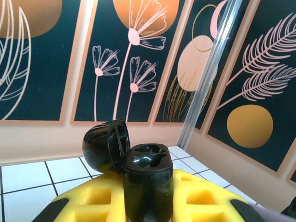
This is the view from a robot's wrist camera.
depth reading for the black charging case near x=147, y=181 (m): 0.065
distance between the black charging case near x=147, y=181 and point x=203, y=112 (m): 0.885
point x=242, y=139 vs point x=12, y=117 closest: point x=12, y=117
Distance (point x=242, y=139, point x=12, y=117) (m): 0.805
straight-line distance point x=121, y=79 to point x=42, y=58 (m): 0.238
